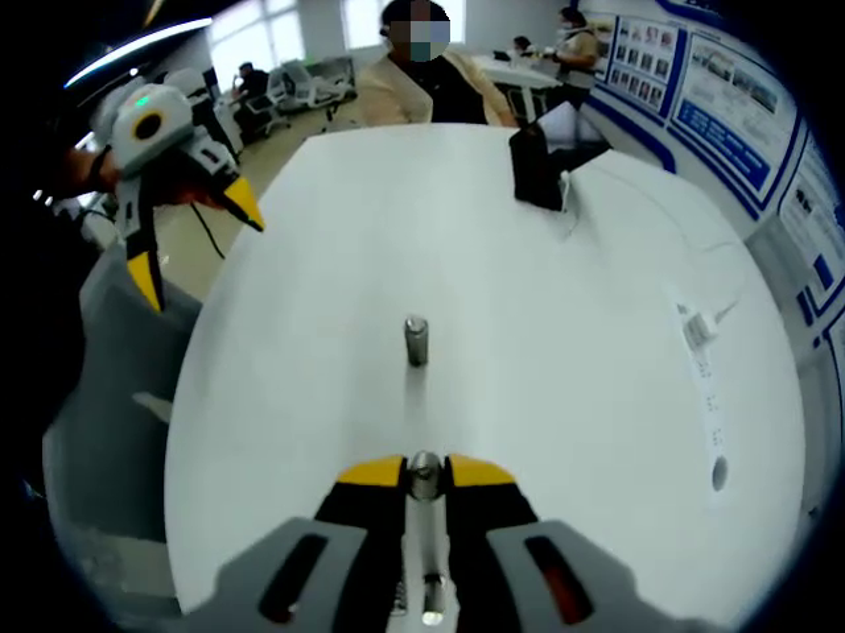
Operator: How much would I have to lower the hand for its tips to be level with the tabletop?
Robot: The fingertips are 63 mm off the tabletop.
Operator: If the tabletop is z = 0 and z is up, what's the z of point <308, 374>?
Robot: Relative to the tabletop, the height of point <308, 374> is 0 mm.
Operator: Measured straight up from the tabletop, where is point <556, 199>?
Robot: Relative to the tabletop, the height of point <556, 199> is 16 mm.
